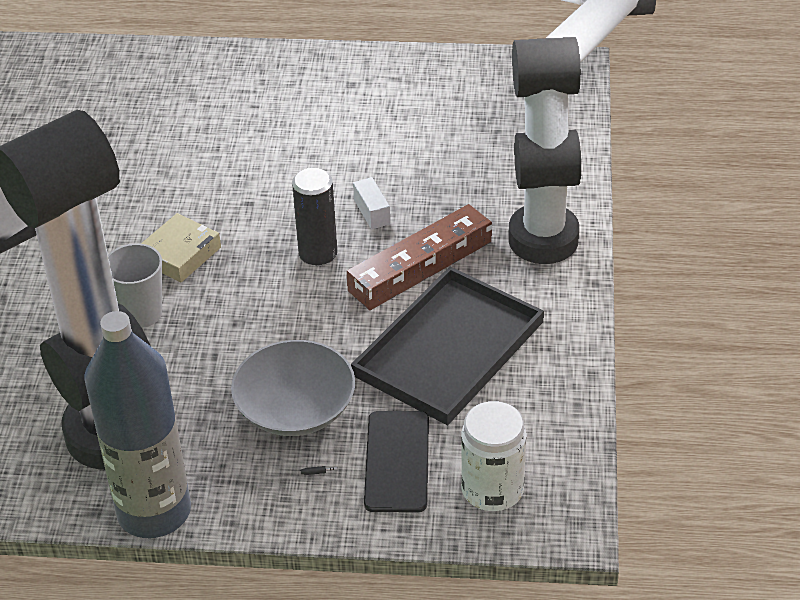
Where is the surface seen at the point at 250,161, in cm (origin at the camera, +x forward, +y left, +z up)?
(238.4, 21.7, 20.1)

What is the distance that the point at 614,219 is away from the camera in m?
3.517

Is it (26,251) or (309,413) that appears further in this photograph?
(26,251)

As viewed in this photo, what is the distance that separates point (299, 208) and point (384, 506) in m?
0.447

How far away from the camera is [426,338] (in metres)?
2.115

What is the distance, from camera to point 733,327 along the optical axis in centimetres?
327.8

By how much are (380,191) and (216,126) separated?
0.316 m

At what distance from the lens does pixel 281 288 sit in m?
2.192

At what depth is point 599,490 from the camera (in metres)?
1.933

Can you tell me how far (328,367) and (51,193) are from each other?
0.500 m

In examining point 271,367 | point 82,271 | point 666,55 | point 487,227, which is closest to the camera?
point 82,271

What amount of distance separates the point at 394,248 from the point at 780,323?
4.405 feet

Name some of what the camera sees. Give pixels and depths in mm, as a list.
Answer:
- cup [138,281]: 2077 mm
- bottle [137,431]: 1771 mm

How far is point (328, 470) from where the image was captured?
1960 mm

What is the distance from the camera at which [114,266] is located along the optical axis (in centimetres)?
212.7

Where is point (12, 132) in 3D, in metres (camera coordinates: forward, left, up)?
(2.446, 0.576, 0.249)

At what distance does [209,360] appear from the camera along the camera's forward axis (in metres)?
2.101

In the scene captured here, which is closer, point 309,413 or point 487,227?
point 309,413
